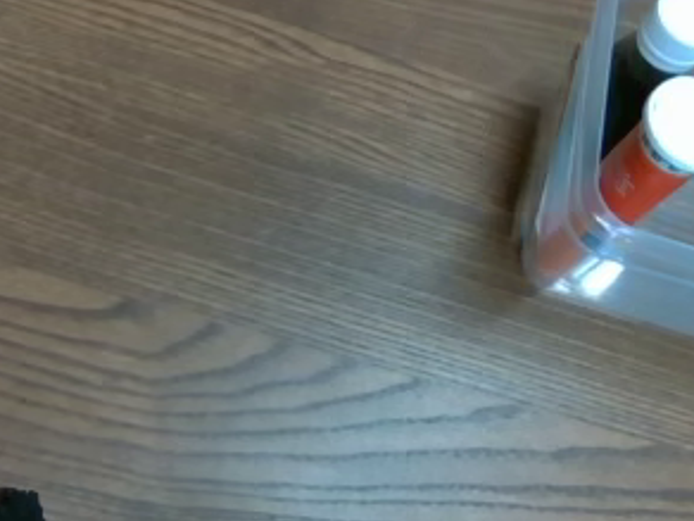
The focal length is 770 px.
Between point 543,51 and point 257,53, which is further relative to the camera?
point 543,51

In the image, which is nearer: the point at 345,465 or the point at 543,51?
the point at 345,465

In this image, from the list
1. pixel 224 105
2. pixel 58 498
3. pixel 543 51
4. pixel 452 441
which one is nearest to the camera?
pixel 58 498

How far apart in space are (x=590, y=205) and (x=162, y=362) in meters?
0.19

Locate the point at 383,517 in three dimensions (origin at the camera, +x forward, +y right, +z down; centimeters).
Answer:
(32.7, 1.6, 10.9)

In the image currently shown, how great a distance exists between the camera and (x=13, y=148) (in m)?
0.36

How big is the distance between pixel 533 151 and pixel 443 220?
0.07 m

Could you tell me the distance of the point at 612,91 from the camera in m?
0.33

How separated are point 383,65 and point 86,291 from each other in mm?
183

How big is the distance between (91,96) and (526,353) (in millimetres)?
237

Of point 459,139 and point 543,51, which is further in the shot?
point 543,51

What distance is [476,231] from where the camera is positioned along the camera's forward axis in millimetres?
377

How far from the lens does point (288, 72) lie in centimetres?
39.2

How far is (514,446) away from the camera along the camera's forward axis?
0.34m

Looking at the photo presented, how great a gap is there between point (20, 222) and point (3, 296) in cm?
3.4

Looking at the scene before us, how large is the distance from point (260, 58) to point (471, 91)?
110 millimetres

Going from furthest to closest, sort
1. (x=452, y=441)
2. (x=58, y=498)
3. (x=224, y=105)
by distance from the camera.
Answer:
(x=224, y=105), (x=452, y=441), (x=58, y=498)

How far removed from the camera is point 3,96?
366 mm

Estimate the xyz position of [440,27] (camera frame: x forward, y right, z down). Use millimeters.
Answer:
(414, 51, -126)

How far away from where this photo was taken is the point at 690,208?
399 millimetres

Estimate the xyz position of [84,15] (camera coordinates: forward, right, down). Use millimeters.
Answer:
(386, -127, -119)

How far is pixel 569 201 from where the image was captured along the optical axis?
0.29 meters

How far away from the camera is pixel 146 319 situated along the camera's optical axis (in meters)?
0.34
